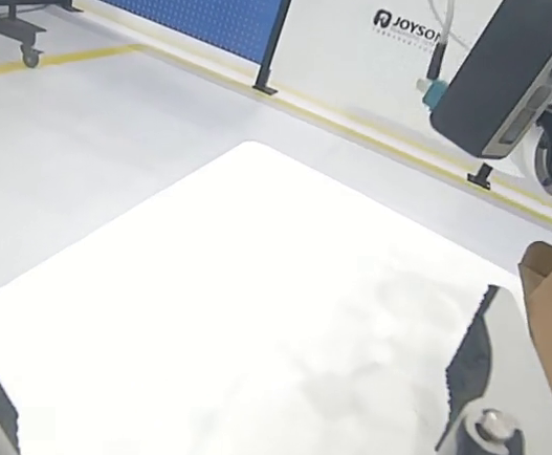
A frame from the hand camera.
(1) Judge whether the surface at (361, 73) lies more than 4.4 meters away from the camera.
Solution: no
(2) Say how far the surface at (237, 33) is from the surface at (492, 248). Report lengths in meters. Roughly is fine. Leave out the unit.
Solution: 2.0
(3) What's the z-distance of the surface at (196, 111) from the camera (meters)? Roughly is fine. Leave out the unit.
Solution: 2.6
